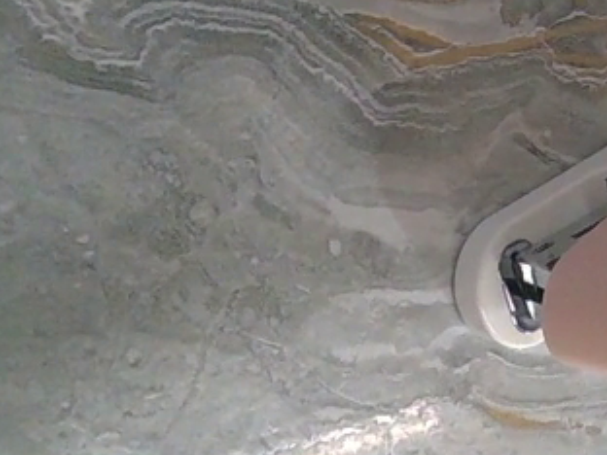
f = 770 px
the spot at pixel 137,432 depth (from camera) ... 0.124 m
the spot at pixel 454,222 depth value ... 0.146 m
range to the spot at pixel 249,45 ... 0.125 m
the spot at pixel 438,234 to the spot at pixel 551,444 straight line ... 0.060 m
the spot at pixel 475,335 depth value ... 0.151 m
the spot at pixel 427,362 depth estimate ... 0.147 m
